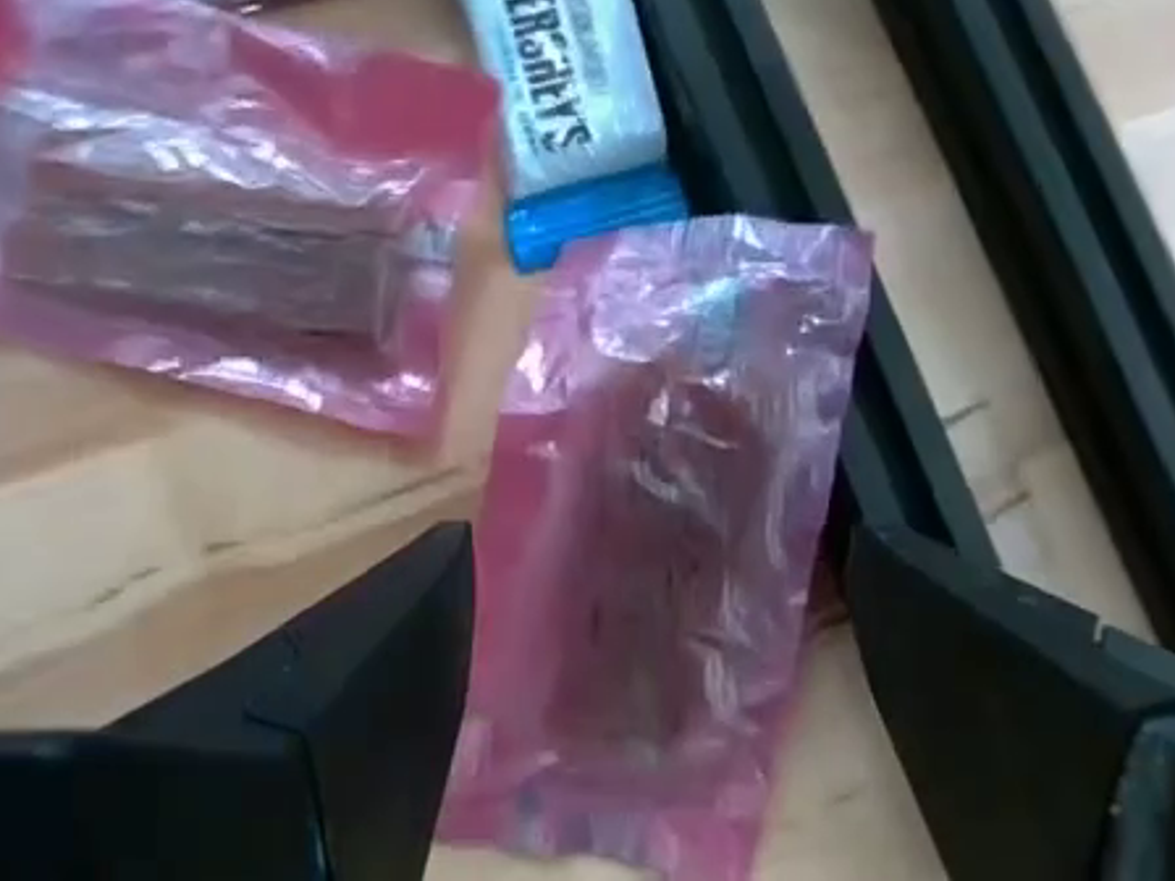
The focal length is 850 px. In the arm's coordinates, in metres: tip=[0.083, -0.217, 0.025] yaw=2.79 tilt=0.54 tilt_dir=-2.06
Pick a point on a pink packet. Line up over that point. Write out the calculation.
Pink packet: at (654, 541)
Going straight down, the gripper lands at: (647, 554)
Error right in the image ≈ 0.001 m
Error up in the image ≈ 0.003 m
Image right, in the arm's axes = (cos(yaw), sin(yaw)) = (cos(2.79), sin(2.79)) = (-0.939, 0.344)
Image up, in the arm's axes = (-sin(yaw), cos(yaw)) = (-0.344, -0.939)
Move = error right × image right + error up × image up = 0.001 × (-0.939, 0.344) + 0.003 × (-0.344, -0.939) = (-0.002, -0.002) m
Target = tip + move = (0.083, -0.217) + (-0.002, -0.002) = (0.081, -0.219) m
Distance to move = √((-0.002)² + (-0.002)²) = 0.003 m
Lined up before the move (within 0.02 m)? 0.003 < 0.02, so yes
